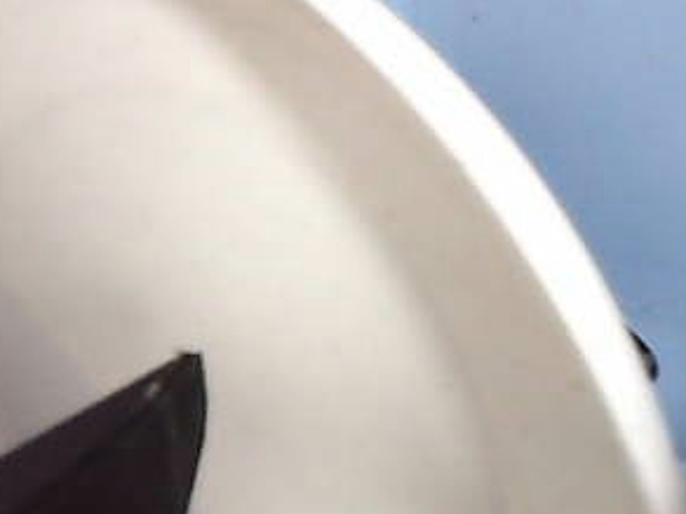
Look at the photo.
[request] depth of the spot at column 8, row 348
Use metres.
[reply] about 0.215 metres
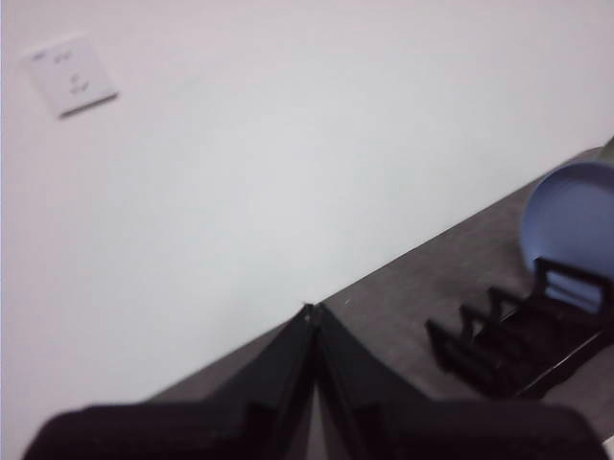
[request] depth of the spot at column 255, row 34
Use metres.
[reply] about 0.698 metres
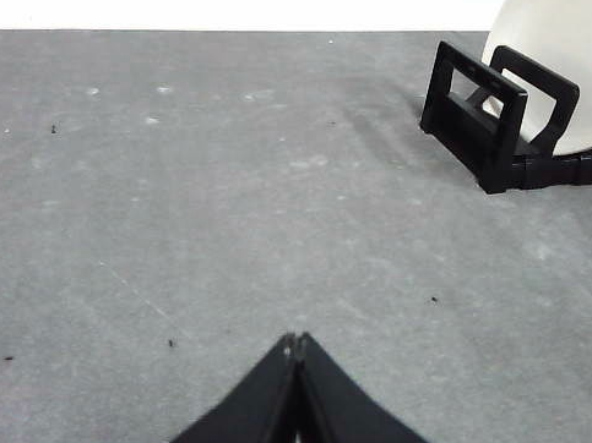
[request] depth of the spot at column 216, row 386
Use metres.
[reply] about 0.255 metres
